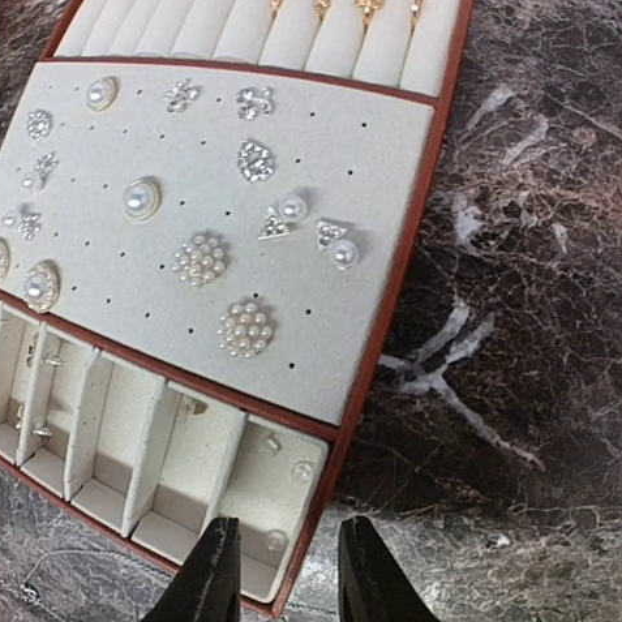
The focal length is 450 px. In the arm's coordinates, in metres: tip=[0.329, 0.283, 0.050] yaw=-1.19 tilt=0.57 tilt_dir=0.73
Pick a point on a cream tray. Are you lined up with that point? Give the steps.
Cream tray: pixel (104, 390)
Going straight down, the gripper lands at: (302, 514)
Error right in the picture ≈ -0.071 m
Error up in the picture ≈ 0.029 m
Picture right, in the arm's axes = (cos(yaw), sin(yaw)) = (cos(-1.19), sin(-1.19)) = (0.372, -0.928)
Picture up, in the arm's axes = (-sin(yaw), cos(yaw)) = (0.928, 0.372)
Move = error right × picture right + error up × picture up = -0.071 × (0.372, -0.928) + 0.029 × (0.928, 0.372) = (0.001, 0.077) m
Goal = tip + move = (0.329, 0.283) + (0.001, 0.077) = (0.330, 0.360) m
Length of the move = √(0.001² + 0.077²) = 0.077 m
Lined up (within 0.02 m)? 0.077 ≥ 0.02, so no
